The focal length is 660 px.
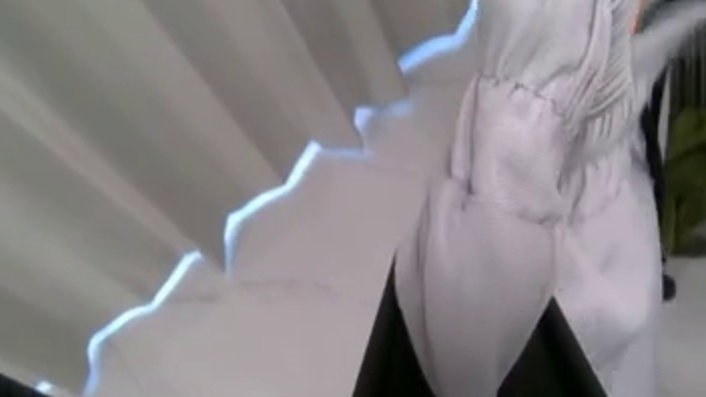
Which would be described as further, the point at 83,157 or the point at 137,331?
the point at 137,331

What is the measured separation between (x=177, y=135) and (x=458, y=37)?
0.757m

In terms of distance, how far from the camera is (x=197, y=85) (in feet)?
4.214

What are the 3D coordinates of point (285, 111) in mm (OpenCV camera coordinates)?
(-144, -189, 1465)

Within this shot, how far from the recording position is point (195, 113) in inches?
51.88

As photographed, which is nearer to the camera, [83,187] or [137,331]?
[83,187]

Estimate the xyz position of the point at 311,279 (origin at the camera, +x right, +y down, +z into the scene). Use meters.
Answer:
(-0.086, 0.176, 1.408)

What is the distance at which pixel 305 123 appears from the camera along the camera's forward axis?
4.986ft

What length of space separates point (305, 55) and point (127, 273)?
602mm

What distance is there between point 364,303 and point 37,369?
68.2 centimetres

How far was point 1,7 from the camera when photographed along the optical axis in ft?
3.340

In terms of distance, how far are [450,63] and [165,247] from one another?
80.7 cm

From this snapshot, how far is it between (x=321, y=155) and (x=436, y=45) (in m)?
0.403

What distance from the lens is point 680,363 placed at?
1.060 metres

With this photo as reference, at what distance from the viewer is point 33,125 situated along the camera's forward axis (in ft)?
3.722

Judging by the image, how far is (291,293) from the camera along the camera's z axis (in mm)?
1403

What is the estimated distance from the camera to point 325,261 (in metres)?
1.423

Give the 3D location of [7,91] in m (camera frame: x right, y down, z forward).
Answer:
(-0.544, -0.167, 1.081)

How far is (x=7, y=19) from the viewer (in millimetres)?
1030

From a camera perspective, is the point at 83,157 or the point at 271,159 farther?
the point at 271,159

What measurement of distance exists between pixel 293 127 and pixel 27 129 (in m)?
0.558
